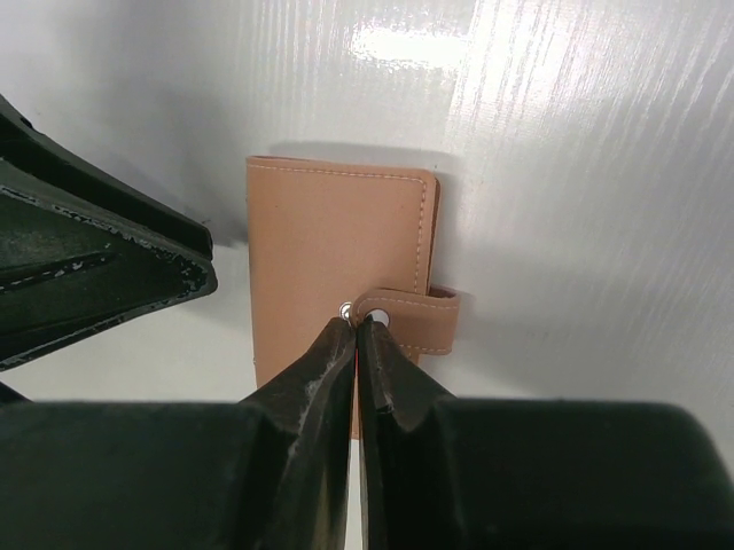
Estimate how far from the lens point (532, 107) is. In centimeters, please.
Maybe 14.0 centimeters.
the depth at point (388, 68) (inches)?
It's roughly 6.1 inches from the lens.
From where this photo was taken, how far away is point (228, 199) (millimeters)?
Its depth is about 198 millimeters.
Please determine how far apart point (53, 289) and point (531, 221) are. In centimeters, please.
Approximately 15.8 centimeters.
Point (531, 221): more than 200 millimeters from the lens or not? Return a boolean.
false
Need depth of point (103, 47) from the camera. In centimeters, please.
Looks like 20.3 centimeters.
